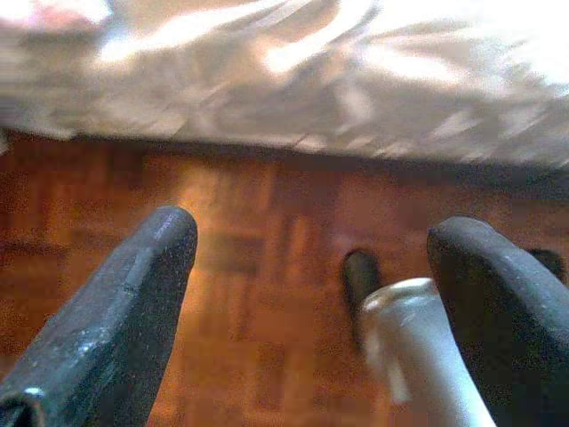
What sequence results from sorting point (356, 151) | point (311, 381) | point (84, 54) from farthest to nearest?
1. point (311, 381)
2. point (356, 151)
3. point (84, 54)

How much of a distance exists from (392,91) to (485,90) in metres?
0.071

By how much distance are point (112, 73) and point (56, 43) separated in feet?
0.141

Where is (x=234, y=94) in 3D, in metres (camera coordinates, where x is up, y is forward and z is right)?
(0.100, 0.298, -0.043)

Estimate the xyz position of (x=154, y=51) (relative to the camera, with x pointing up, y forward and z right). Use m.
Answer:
(0.130, 0.282, -0.105)

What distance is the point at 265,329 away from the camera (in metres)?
0.680

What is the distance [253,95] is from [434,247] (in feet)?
0.779

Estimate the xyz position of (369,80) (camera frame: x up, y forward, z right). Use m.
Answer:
(0.106, 0.282, 0.067)

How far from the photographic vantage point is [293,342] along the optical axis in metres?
0.674

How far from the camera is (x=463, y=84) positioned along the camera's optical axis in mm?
274

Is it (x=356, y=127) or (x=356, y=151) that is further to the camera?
(x=356, y=151)

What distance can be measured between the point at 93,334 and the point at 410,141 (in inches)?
13.33

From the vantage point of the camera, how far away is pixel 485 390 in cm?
7.6

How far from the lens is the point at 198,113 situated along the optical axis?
1.085ft

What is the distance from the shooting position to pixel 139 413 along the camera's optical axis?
6.8 cm

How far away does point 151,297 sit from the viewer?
69mm

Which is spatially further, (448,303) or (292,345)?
(292,345)

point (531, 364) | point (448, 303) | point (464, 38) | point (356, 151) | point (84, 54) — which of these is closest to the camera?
point (531, 364)

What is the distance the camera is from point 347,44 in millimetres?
269

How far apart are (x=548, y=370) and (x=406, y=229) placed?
626 millimetres

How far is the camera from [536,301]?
6.2 cm

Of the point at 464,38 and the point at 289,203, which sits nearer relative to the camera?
the point at 464,38

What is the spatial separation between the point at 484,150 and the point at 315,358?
19.41 inches
